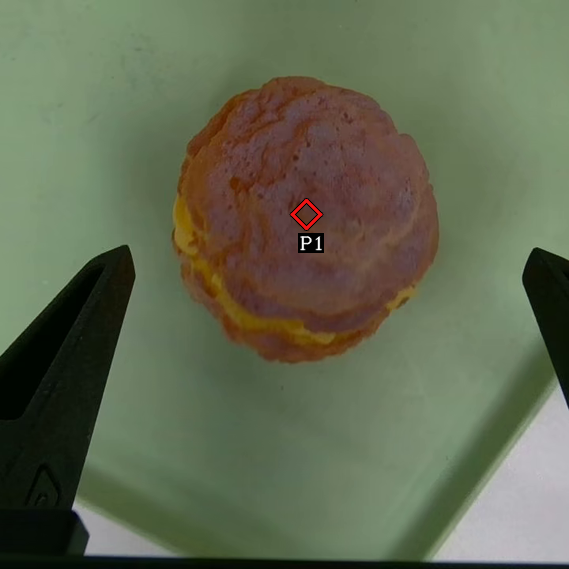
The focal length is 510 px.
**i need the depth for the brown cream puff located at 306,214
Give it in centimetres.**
11 centimetres.

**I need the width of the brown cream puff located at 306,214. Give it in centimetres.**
7 centimetres.

